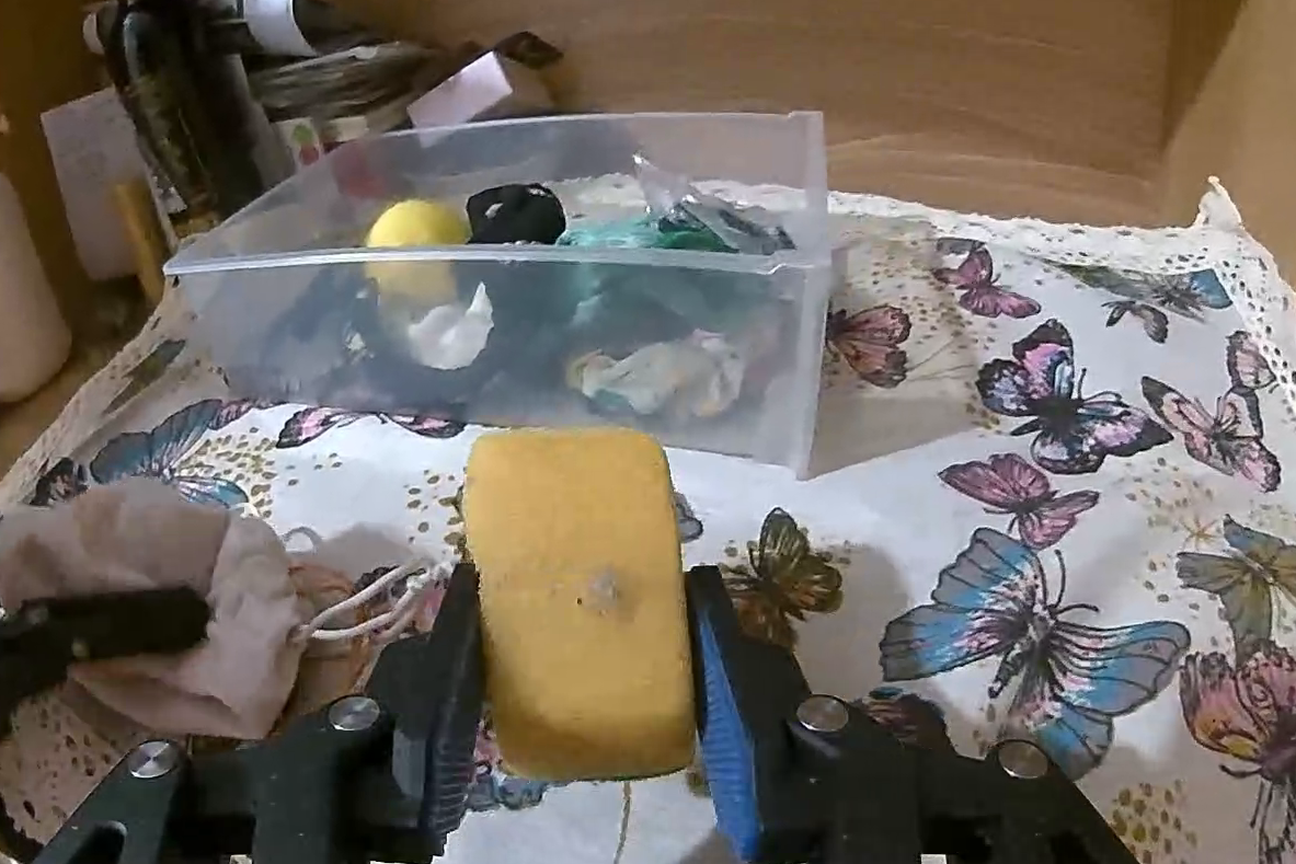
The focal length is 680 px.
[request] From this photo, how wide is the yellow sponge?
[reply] I'd estimate 3.3 centimeters.
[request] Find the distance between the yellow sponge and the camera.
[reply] It's roughly 10.2 centimeters from the lens.
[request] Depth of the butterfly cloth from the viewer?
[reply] Around 15.3 centimeters.
